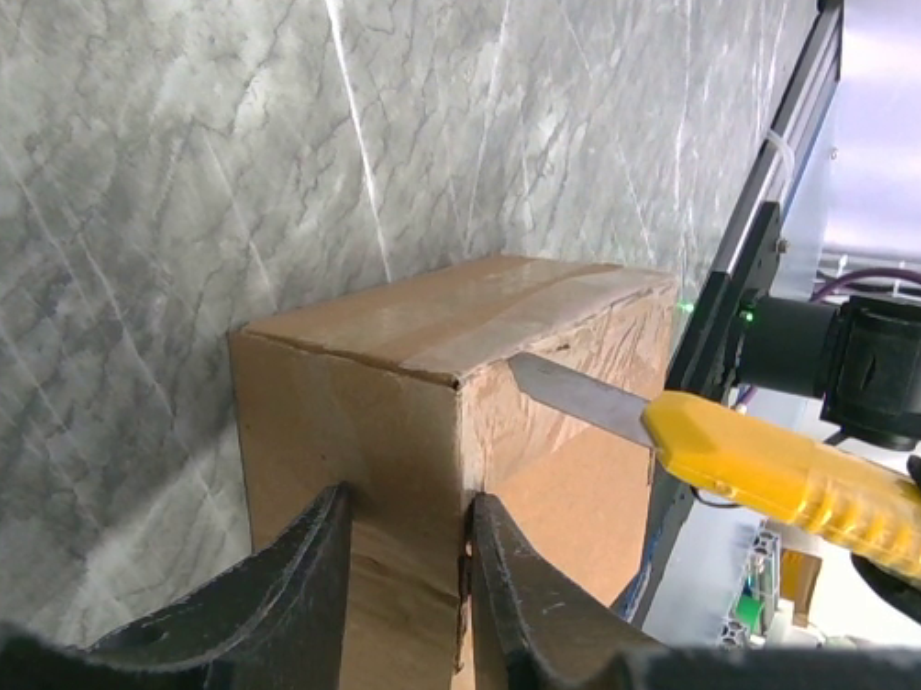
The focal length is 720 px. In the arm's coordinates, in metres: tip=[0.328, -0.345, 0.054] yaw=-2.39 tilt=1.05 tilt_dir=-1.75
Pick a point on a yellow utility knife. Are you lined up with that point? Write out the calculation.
Yellow utility knife: at (865, 507)
Going straight down, the gripper lands at: (266, 456)
Gap right in the picture ≈ 0.019 m
Gap up in the picture ≈ 0.015 m, ignoring height (the point only appears below the landing spot because of the viewpoint)
Picture right, in the arm's axes = (cos(yaw), sin(yaw)) = (cos(-2.39), sin(-2.39)) = (-0.731, -0.683)
Picture up, in the arm's axes = (-sin(yaw), cos(yaw)) = (0.683, -0.731)
Move = gap right × picture right + gap up × picture up = 0.019 × (-0.731, -0.683) + 0.015 × (0.683, -0.731) = (-0.004, -0.024) m
Goal = tip + move = (0.328, -0.345) + (-0.004, -0.024) = (0.324, -0.369) m
Distance to move = √((-0.004)² + (-0.024)²) = 0.024 m
Lined up (within 0.02 m)? 0.024 ≥ 0.02, so no
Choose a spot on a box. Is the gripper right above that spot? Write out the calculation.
Box: at (378, 389)
Going straight down, the gripper lands at: (266, 456)
Gap right in the picture ≈ -0.009 m, ignoring height (the point only appears right of the landing spot because of the viewpoint)
Gap up in the picture ≈ 0.027 m
Picture right, in the arm's axes = (cos(yaw), sin(yaw)) = (cos(-2.39), sin(-2.39)) = (-0.731, -0.683)
Picture up, in the arm's axes = (-sin(yaw), cos(yaw)) = (0.683, -0.731)
Move = gap right × picture right + gap up × picture up = -0.009 × (-0.731, -0.683) + 0.027 × (0.683, -0.731) = (0.025, -0.014) m
Goal = tip + move = (0.328, -0.345) + (0.025, -0.014) = (0.353, -0.359) m
Distance to move = √(0.025² + (-0.014)²) = 0.029 m
Lined up (within 0.02 m)? 0.029 ≥ 0.02, so no
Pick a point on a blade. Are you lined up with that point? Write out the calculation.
Blade: at (545, 380)
Going straight down, the gripper lands at: (266, 456)
Gap right in the picture ≈ 0.013 m
Gap up in the picture ≈ 0.027 m
Picture right, in the arm's axes = (cos(yaw), sin(yaw)) = (cos(-2.39), sin(-2.39)) = (-0.731, -0.683)
Picture up, in the arm's axes = (-sin(yaw), cos(yaw)) = (0.683, -0.731)
Move = gap right × picture right + gap up × picture up = 0.013 × (-0.731, -0.683) + 0.027 × (0.683, -0.731) = (0.009, -0.029) m
Goal = tip + move = (0.328, -0.345) + (0.009, -0.029) = (0.337, -0.374) m
Distance to move = √(0.009² + (-0.029)²) = 0.030 m
Lined up (within 0.02 m)? 0.030 ≥ 0.02, so no
